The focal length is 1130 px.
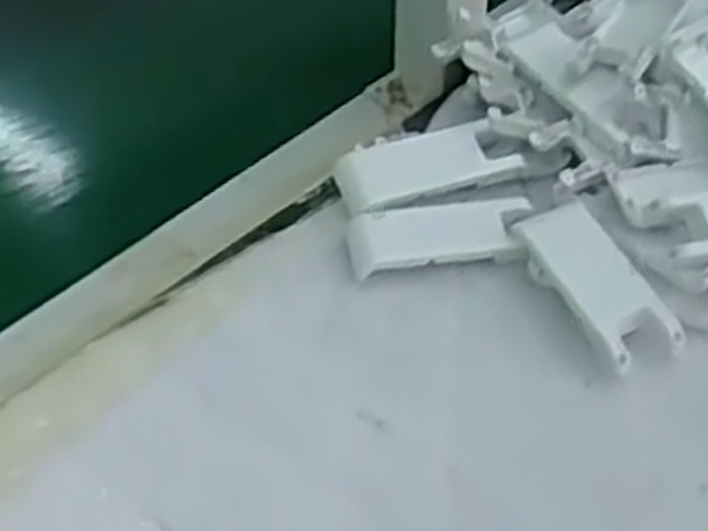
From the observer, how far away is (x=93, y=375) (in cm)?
52.0

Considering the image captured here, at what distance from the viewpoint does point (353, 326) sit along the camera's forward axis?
1.795 ft

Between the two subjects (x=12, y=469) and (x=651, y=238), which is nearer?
(x=12, y=469)

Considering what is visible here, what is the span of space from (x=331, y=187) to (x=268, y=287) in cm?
8.1

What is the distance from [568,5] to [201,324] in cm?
32.9

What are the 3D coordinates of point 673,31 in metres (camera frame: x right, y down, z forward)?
(0.173, -0.126, 0.622)

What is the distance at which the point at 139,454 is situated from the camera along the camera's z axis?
490mm

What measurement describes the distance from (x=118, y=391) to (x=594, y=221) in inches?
9.80

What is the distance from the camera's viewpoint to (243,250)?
0.587 meters

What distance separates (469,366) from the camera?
0.534 meters

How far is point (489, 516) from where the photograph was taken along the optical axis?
1.565ft

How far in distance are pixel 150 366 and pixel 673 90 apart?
0.313 meters

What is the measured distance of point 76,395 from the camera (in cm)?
51.1

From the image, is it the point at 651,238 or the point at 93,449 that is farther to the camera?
the point at 651,238

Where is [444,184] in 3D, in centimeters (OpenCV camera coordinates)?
(4.8, -4.2, 60.3)

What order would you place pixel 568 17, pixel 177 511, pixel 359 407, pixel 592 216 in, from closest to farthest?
pixel 177 511
pixel 359 407
pixel 592 216
pixel 568 17

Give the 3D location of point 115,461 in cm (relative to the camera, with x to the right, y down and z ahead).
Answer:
(-10.4, 8.6, 48.9)

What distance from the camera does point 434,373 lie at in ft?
1.745

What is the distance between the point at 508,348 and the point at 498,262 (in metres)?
0.053

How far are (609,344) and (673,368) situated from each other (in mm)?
31

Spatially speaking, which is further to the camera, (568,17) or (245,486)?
(568,17)

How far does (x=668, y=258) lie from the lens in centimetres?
55.2

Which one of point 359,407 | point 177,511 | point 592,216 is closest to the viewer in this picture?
point 177,511
